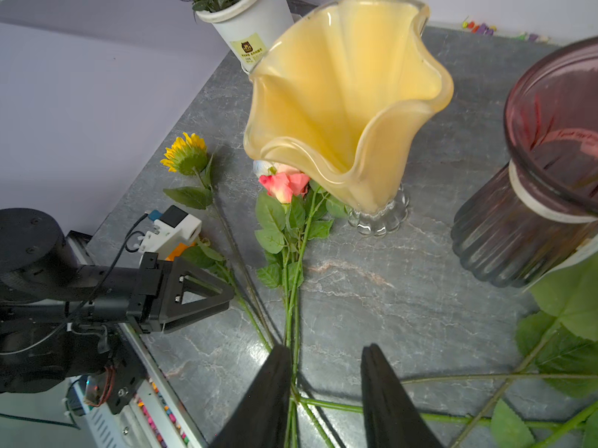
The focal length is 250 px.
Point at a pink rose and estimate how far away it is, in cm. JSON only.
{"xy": [282, 185], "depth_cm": 36.2}
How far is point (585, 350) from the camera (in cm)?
24.7
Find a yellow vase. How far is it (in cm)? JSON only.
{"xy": [352, 84], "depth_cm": 21.2}
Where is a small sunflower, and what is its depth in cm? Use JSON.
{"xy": [185, 159], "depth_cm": 46.2}
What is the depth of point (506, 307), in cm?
28.4
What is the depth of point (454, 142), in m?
0.36
